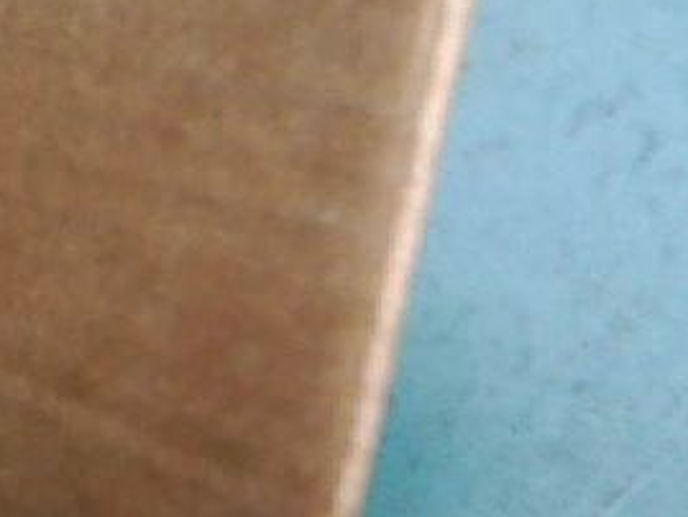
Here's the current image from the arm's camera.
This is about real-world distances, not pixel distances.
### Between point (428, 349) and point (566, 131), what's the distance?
~0.040 m

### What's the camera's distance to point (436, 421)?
~0.201 m

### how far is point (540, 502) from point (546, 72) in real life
~0.067 m

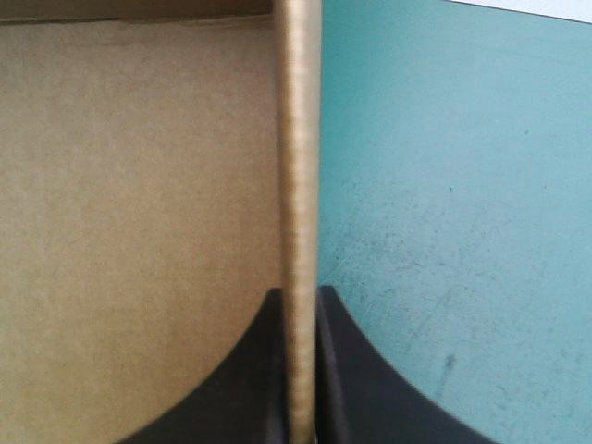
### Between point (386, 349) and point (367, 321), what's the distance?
~0.025 m

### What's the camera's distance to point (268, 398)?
~0.071 m

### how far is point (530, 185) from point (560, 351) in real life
~0.136 m

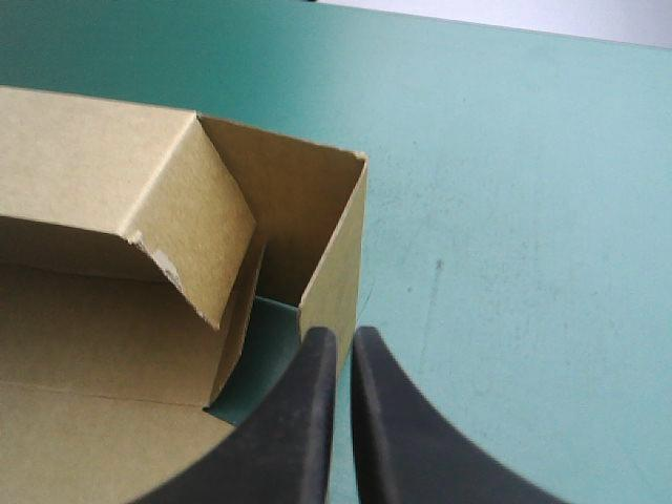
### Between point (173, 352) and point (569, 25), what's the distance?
~0.603 m

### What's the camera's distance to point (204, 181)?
~0.290 m

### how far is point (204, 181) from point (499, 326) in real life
~0.272 m

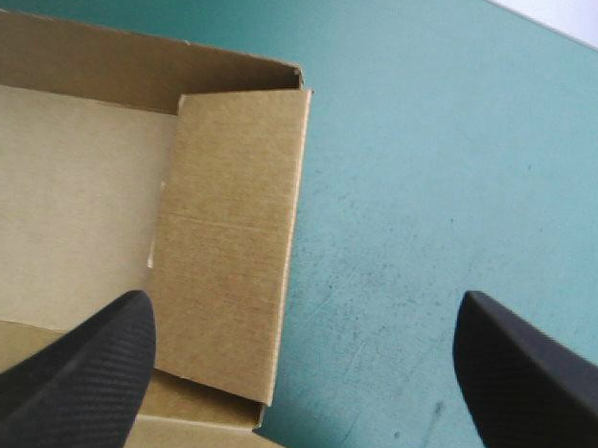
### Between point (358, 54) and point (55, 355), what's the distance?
~0.393 m

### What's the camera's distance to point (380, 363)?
~0.374 m

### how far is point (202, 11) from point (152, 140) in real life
~0.131 m

